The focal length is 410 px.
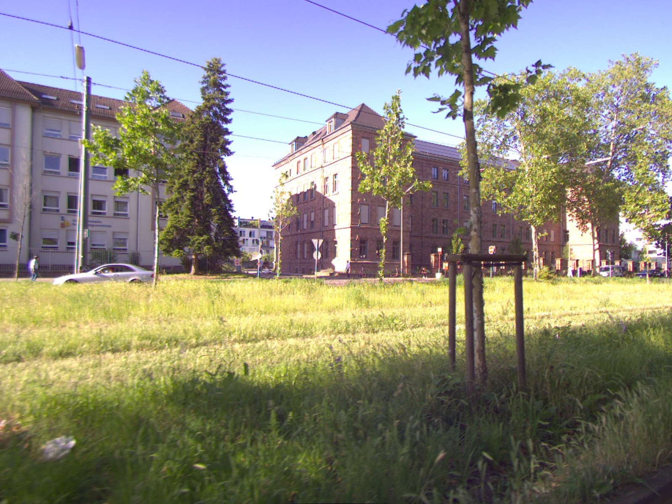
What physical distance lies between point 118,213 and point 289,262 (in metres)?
24.7

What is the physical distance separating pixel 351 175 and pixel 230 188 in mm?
15202

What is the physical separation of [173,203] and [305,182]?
2452cm

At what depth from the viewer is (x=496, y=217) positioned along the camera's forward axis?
2617 inches

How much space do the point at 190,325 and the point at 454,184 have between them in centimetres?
5906

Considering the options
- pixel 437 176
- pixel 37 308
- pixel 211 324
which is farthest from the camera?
pixel 437 176

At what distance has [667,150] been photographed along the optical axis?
44348 millimetres

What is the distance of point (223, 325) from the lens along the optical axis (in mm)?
7618

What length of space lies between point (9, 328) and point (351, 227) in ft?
133

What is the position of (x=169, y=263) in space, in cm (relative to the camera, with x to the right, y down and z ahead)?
(-1642, 112, 4088)

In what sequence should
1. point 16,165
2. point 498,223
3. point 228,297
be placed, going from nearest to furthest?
point 228,297 < point 16,165 < point 498,223

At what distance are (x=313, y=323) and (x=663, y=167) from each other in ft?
169

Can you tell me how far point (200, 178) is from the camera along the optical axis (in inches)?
1307

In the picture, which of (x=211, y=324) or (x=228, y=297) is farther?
(x=228, y=297)

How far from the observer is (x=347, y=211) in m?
46.4

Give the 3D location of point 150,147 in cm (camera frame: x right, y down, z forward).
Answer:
(-706, -381, 1580)

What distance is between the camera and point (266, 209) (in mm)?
28159

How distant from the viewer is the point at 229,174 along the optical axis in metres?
35.2

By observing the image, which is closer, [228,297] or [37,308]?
[37,308]

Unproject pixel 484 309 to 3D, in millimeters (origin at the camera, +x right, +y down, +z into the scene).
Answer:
(1616, 604, 4499)

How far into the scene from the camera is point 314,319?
836cm

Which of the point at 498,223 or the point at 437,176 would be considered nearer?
the point at 437,176

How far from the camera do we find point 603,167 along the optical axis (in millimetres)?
43091
